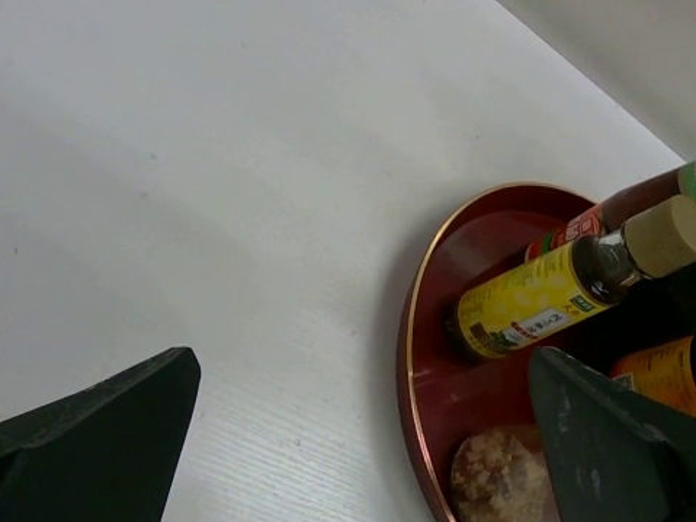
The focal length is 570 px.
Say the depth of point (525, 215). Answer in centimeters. ~41.5 cm
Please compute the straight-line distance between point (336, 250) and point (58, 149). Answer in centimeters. ~14.9 cm
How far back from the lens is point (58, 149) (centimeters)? ~28.1 cm
